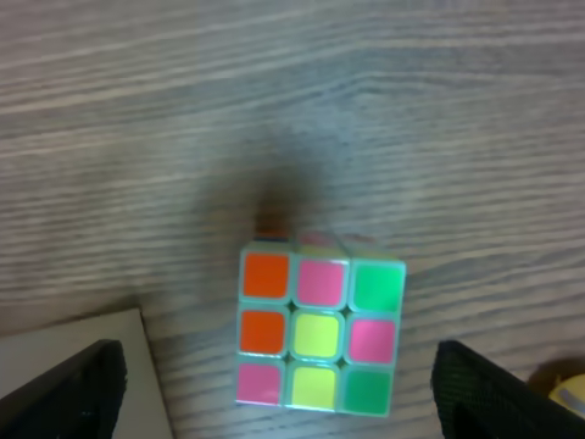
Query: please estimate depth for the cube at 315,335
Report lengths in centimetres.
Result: 13.6
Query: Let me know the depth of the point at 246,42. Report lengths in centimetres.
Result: 18.0
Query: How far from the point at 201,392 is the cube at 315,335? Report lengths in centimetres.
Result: 9.4
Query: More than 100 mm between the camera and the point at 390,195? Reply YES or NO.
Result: YES
